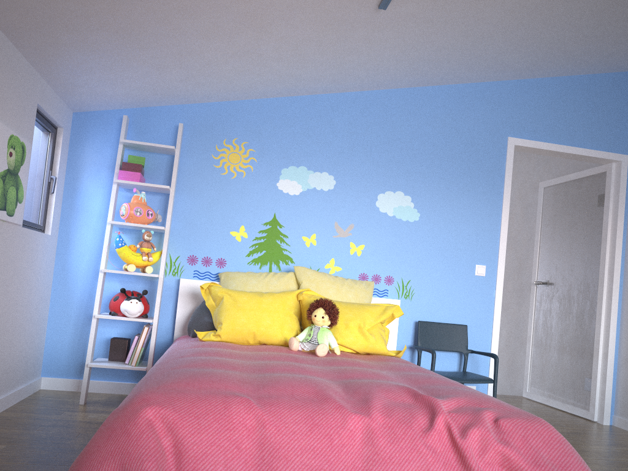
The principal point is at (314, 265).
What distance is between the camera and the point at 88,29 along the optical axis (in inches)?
100

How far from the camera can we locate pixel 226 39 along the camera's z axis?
9.35ft

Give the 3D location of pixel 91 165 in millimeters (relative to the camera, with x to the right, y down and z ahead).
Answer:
(-1494, -673, 3649)

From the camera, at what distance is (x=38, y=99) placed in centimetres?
301

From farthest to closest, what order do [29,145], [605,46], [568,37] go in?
[605,46], [568,37], [29,145]

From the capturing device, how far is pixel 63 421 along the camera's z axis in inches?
113

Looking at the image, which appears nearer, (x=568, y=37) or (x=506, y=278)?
(x=568, y=37)

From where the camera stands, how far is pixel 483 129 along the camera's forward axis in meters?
4.13

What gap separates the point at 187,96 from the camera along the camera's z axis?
3622 millimetres

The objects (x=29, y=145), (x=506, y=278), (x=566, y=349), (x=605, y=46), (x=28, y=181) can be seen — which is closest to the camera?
(x=29, y=145)

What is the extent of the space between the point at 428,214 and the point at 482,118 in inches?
34.0

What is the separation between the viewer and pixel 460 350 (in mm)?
3952

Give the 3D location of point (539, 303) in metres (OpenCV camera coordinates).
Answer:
(2.11, 0.36, 5.09)

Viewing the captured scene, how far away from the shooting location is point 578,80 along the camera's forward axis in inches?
168

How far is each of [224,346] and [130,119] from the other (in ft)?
5.92

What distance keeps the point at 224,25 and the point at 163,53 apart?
0.43 meters

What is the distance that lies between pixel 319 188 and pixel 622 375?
8.99 feet

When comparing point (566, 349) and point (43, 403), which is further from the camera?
point (566, 349)

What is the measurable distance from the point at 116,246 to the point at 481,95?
9.40ft

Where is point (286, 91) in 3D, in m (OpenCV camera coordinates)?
(-0.19, -1.21, 3.78)

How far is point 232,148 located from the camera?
381cm

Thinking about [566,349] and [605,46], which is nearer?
[605,46]

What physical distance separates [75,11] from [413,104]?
2436 millimetres
